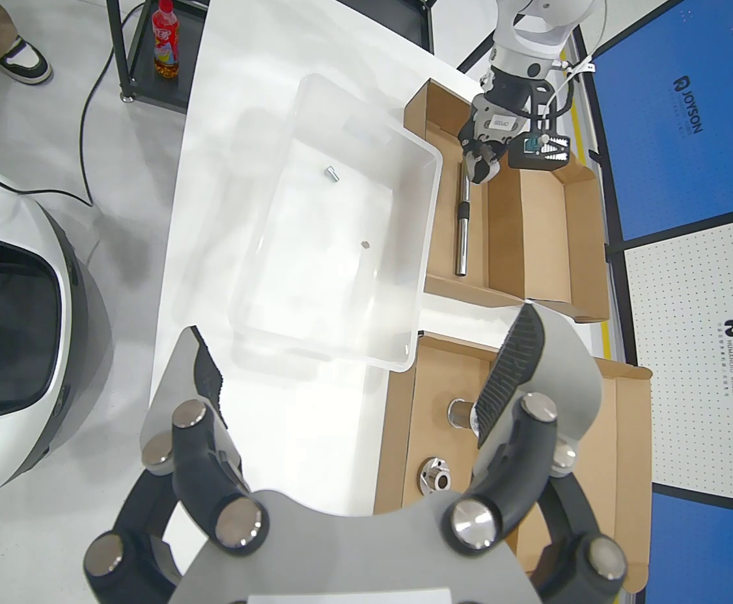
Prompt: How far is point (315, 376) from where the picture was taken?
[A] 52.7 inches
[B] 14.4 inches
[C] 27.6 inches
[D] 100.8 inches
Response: [B]

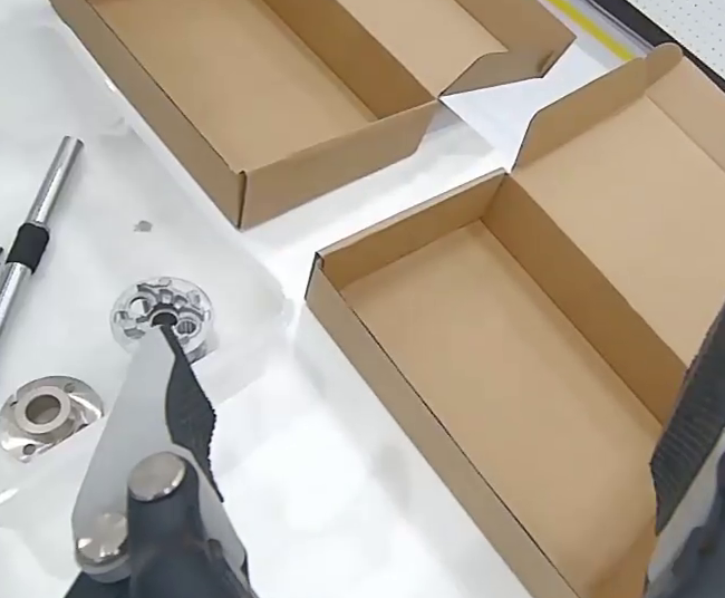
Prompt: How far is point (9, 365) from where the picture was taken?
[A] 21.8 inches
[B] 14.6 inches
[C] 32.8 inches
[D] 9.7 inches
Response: [B]

